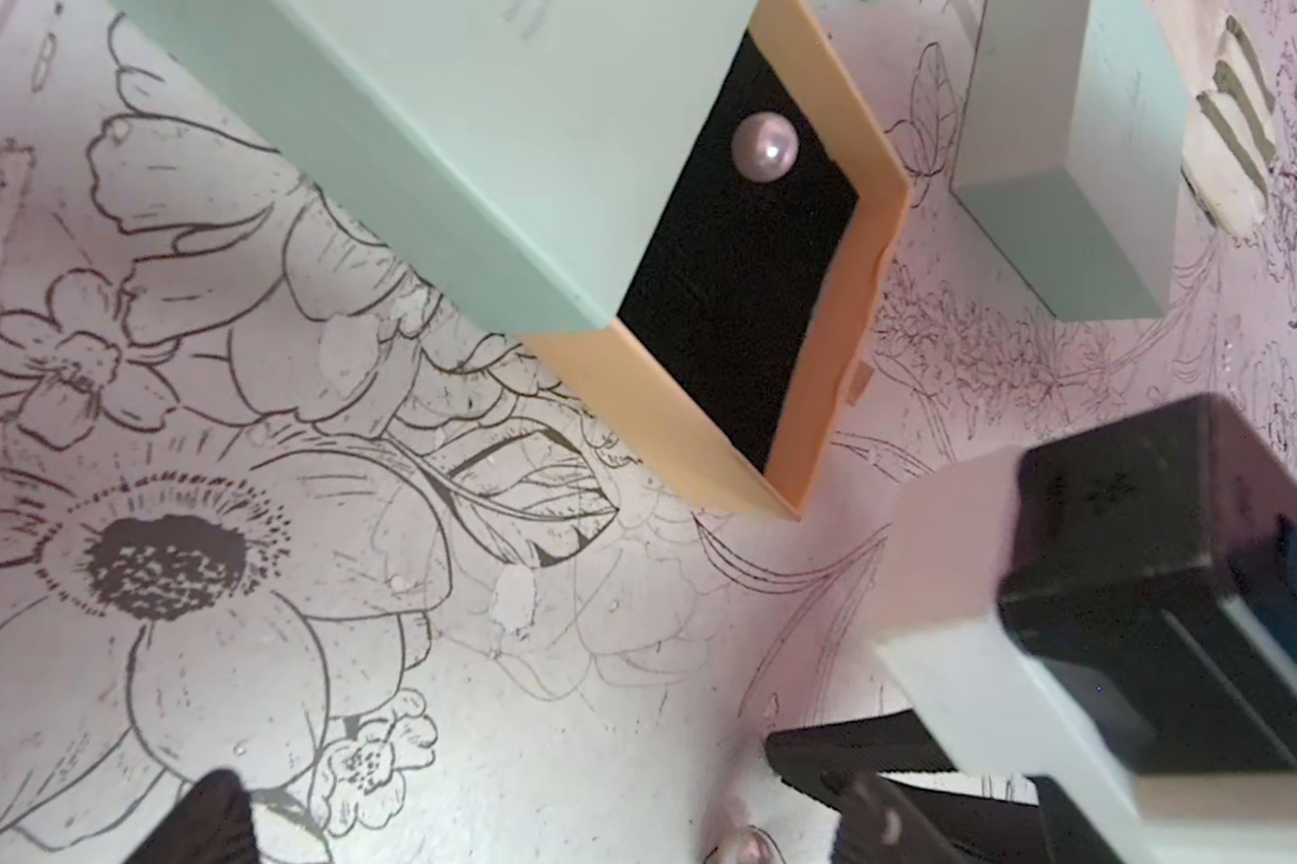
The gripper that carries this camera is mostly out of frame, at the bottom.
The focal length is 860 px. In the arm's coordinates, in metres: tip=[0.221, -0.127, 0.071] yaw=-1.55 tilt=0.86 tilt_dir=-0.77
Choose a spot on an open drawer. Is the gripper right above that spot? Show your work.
Open drawer: pixel (660, 422)
Where the gripper would land: (305, 687)
Error right in the picture ~ 0.061 m
Error up in the picture ~ 0.042 m
Picture right, in the arm's axes = (cos(yaw), sin(yaw)) = (cos(-1.55), sin(-1.55)) = (0.021, -1.000)
Picture up, in the arm's axes = (-sin(yaw), cos(yaw)) = (1.000, 0.021)
Move = error right * picture right + error up * picture up = 0.061 * (0.021, -1.000) + 0.042 * (1.000, 0.021) = (0.043, -0.060) m
New position = tip + move = (0.221, -0.127) + (0.043, -0.060) = (0.264, -0.187) m
Distance to move = sqrt(0.043**2 + (-0.060)**2) = 0.074 m
Lined up (within 0.02 m)? 0.074 >= 0.02, so no
